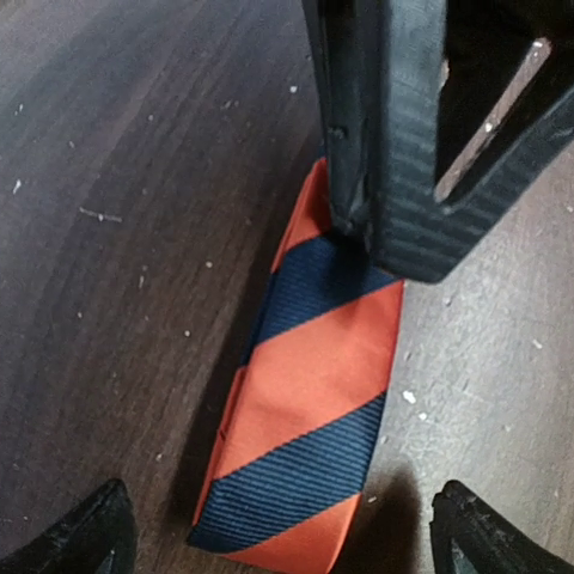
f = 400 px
In the wrist-mounted camera's picture, how far above or below the tool's aim does the fabric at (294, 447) appear?
[A] 2.1cm down
[B] 2.1cm up
B
How far must the arm move sideways so the gripper is aligned with the fabric?
0.2cm to the right.
